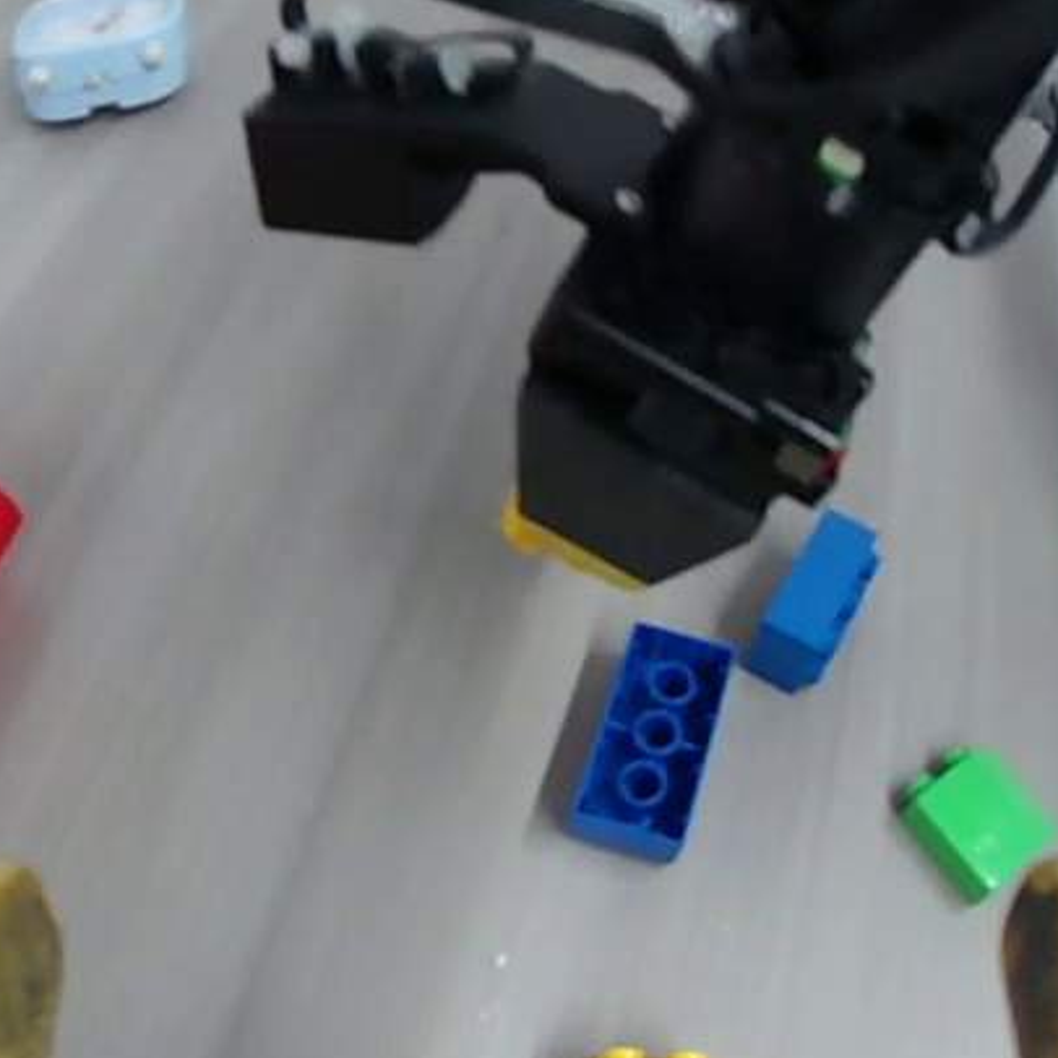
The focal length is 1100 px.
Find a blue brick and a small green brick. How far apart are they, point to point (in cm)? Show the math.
Blue brick: pixel (637, 801), depth ~ 29.3 cm
Small green brick: pixel (968, 811), depth ~ 27.7 cm
Difference across the image ~ 9.6 cm
Depth difference = 29.3 - 27.7 = 1.6 cm
Total distance = sqrt(difference across the image**2 + depth difference**2) = sqrt(9.6**2 + 1.6**2) = 9.7 cm
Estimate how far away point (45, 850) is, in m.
0.282
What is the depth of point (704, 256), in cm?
20.3
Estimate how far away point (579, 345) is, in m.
0.201
